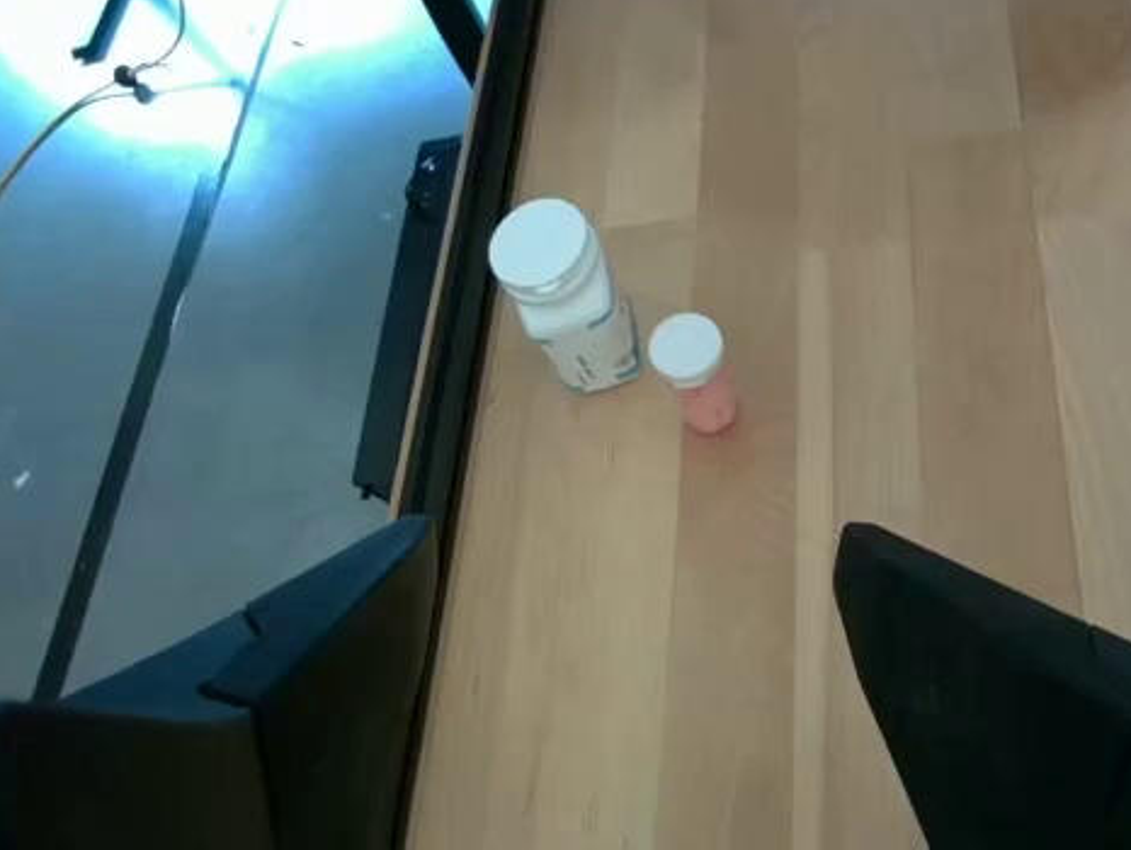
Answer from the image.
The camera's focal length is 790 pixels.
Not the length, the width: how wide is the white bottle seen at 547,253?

Roughly 1.5 in.

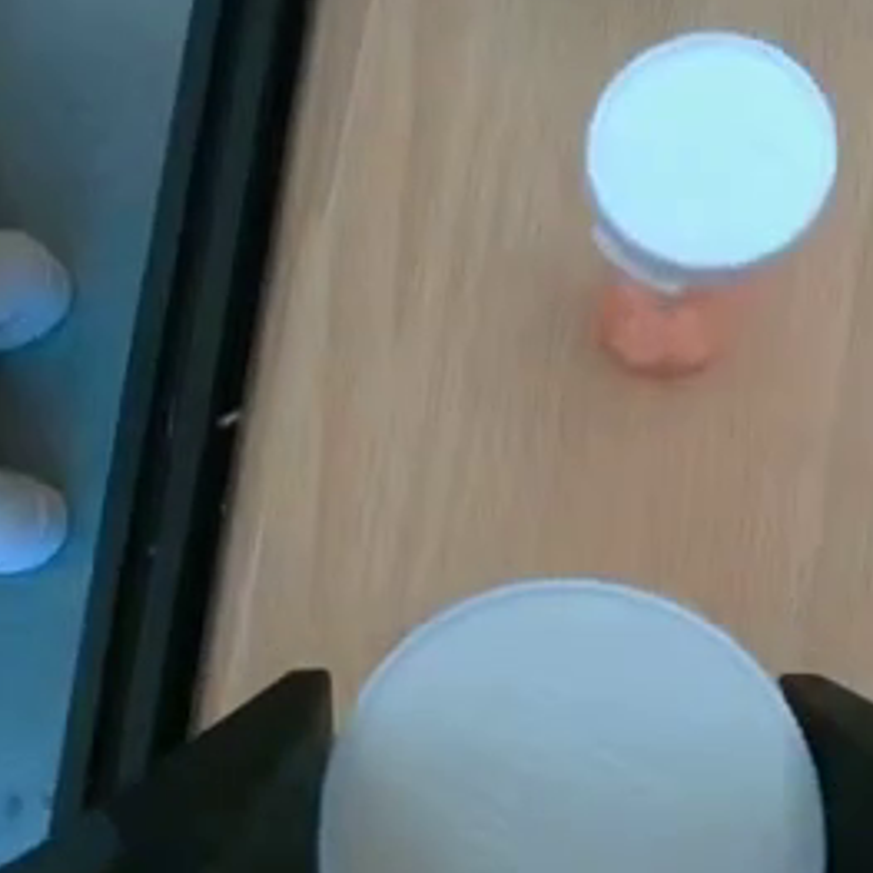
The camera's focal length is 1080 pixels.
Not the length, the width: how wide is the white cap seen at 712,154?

Roughly 1.0 in.

